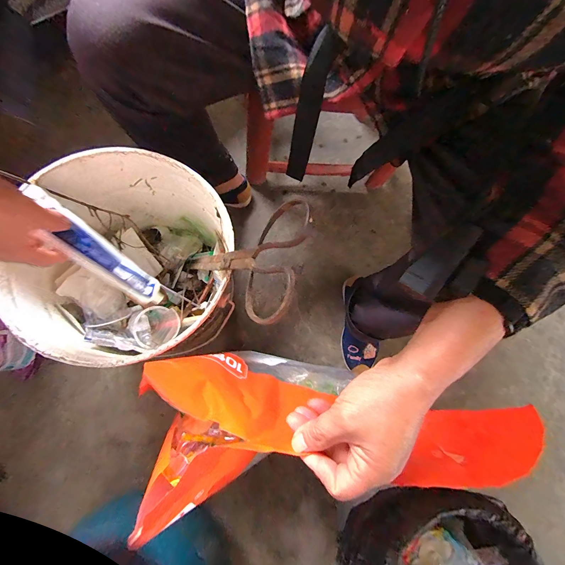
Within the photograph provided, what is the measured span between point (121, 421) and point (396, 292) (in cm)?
62.9

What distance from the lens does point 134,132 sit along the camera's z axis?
41.8cm

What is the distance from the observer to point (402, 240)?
2.590ft

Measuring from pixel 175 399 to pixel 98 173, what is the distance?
0.357 m

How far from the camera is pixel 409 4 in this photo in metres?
0.160

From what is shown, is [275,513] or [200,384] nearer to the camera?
[200,384]

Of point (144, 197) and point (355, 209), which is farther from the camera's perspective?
point (355, 209)

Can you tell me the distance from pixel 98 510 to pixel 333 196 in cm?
89.6

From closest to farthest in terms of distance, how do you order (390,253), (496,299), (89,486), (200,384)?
(496,299) → (200,384) → (89,486) → (390,253)

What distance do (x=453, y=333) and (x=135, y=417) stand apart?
2.146ft

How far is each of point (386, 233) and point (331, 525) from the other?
0.721m

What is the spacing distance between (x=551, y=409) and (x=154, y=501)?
39.64 inches

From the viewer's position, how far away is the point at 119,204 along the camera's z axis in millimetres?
505

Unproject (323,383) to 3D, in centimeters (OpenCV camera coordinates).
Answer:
(7.2, 17.6, 48.4)

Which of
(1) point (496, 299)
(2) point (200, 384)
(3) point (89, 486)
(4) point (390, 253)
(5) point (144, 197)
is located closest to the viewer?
(1) point (496, 299)

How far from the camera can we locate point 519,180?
233 millimetres

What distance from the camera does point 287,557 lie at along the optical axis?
0.564 m

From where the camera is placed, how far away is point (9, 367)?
549 mm

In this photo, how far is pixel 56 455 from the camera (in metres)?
0.569

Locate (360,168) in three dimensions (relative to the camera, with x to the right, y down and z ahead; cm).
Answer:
(11.0, -16.0, 39.0)

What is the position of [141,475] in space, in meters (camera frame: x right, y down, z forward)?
(-0.290, 0.397, 0.570)

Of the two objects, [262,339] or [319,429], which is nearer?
[319,429]

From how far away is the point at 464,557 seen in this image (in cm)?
45.0
